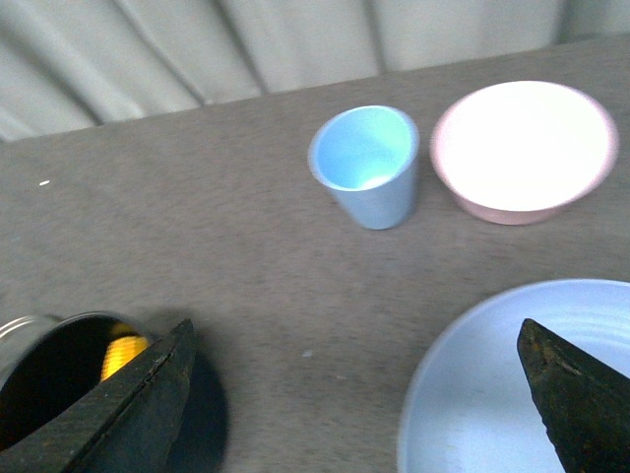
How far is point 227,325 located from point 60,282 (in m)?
0.23

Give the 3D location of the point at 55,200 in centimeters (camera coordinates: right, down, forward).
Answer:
(-33.6, -5.3, 50.3)

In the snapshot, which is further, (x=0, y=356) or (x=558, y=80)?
(x=0, y=356)

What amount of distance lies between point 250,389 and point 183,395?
23.9cm

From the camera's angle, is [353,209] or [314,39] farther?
[314,39]

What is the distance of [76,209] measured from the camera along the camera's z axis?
19.02 inches

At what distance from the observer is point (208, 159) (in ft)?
1.47

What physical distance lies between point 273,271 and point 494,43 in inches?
12.37

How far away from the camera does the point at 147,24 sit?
14.92 inches

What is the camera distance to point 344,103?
420mm

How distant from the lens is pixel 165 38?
39.7cm

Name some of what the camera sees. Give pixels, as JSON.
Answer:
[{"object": "pot", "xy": [59, 379]}]

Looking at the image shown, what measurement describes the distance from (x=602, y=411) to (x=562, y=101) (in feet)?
0.93

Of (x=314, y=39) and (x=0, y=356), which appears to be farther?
(x=0, y=356)

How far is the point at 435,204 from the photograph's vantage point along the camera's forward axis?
0.34 meters

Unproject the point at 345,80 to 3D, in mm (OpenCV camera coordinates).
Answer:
(33, -179, 436)

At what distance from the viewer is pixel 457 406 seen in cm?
25.6

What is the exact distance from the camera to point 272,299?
347mm
